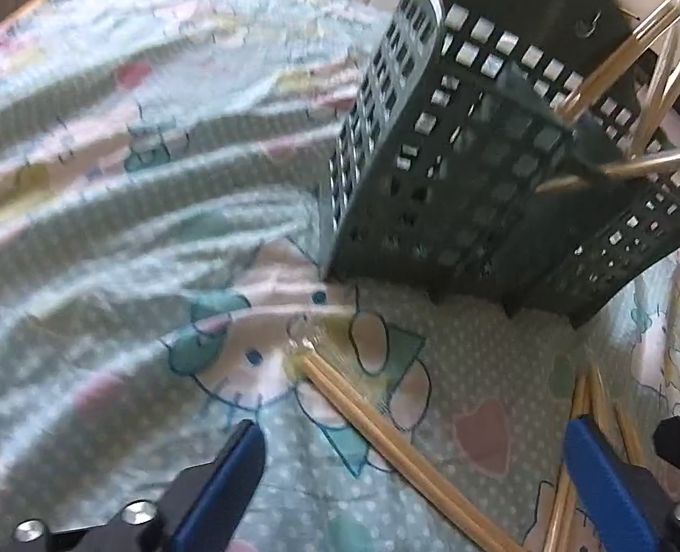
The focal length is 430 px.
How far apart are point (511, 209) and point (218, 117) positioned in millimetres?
161

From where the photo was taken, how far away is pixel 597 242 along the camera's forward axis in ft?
0.598

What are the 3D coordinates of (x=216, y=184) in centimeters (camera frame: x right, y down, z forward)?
(-6.0, -4.4, 19.8)

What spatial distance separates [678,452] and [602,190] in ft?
0.376

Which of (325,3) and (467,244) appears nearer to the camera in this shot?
(467,244)

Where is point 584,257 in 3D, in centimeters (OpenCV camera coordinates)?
(12.2, -1.1, 19.3)

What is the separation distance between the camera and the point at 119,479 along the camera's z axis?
0.108m

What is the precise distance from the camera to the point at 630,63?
0.530 feet

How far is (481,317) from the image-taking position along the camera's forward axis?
0.209 m

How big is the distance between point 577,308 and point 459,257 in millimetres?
103

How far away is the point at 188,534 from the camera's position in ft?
0.218

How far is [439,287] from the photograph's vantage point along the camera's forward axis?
0.668 feet

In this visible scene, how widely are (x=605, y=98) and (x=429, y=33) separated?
0.450ft

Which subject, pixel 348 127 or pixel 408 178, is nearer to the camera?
pixel 408 178

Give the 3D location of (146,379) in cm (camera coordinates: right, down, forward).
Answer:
(-6.5, 3.2, 12.9)

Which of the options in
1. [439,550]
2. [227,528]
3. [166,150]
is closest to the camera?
[227,528]

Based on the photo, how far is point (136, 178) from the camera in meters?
0.180

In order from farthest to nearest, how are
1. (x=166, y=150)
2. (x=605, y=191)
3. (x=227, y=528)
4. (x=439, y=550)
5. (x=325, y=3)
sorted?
1. (x=325, y=3)
2. (x=166, y=150)
3. (x=605, y=191)
4. (x=439, y=550)
5. (x=227, y=528)

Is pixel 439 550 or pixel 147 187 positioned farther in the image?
pixel 147 187

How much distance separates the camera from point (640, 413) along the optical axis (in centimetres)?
20.9

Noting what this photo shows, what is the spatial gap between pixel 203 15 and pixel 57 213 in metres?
0.259

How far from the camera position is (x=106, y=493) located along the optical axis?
4.10 inches

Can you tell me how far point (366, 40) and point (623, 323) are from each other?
1.163ft
